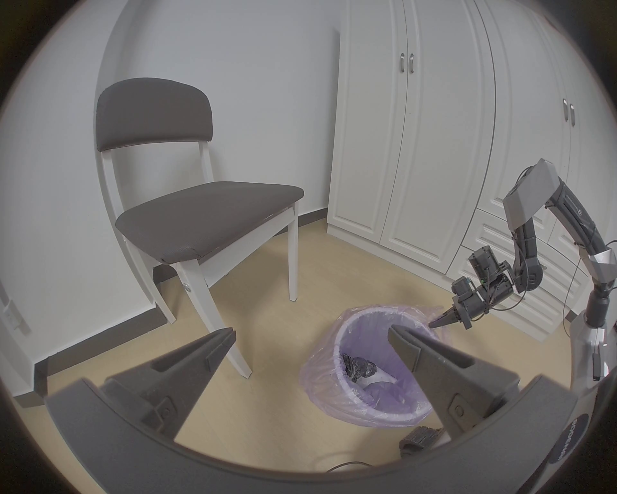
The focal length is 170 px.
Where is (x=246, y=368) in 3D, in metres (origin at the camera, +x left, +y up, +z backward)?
(0.161, -0.318, -0.361)

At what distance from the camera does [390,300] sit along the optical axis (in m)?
0.67

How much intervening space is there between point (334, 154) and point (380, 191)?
1.182 ft

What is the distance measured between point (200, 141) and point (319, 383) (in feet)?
2.48

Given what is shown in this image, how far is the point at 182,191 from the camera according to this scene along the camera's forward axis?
1.309ft

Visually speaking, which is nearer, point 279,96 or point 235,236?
point 235,236

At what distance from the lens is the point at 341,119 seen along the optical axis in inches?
31.03

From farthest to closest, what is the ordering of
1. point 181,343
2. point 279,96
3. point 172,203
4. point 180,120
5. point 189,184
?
point 279,96 > point 189,184 > point 181,343 > point 180,120 > point 172,203

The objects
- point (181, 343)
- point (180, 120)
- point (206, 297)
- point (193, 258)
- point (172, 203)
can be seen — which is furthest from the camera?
point (181, 343)

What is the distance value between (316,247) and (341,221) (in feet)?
0.78

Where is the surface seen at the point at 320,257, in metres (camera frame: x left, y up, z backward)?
(-0.076, -0.055, -0.941)

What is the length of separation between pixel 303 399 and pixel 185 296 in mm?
616

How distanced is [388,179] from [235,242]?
796mm

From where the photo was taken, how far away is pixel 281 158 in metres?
0.91

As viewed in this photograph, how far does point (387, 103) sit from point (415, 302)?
3.117ft

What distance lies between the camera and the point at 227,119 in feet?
1.99

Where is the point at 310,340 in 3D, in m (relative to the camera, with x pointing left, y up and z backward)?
(-0.011, -0.310, -0.508)

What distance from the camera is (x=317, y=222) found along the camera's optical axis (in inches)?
54.52

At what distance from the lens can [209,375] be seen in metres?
0.06

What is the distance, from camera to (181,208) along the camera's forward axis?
0.892 ft

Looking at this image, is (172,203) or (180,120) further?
(180,120)

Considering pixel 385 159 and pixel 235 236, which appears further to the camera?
pixel 385 159

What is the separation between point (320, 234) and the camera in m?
1.19
